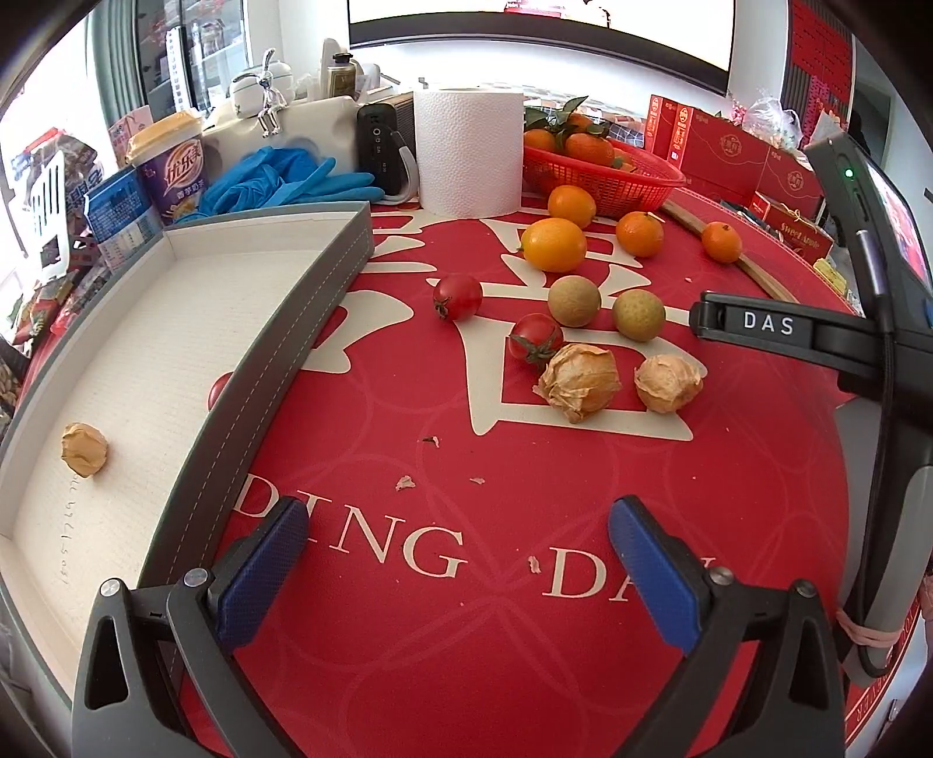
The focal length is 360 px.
Please report the distance between the lens and the cherry tomato at [458, 293]. In inches, please. A rough figure will do. Reply in plain English.
The camera is 6 inches from the cherry tomato at [458, 293].
Distance between the paper towel roll at [467, 132] and the cherry tomato at [458, 293] please
In inches, please. A rough figure will do. Reply in plain English.
Best guess: 5 inches.
the cherry tomato at [458, 293] how wide
In inches, please. A rough figure will do. Reply in plain English.
My estimate is 1 inch.
Work out how far the paper towel roll is from the camera's viewpoint. In inches, please. A rough figure will do. Reply in plain English.
Roughly 7 inches from the viewpoint.
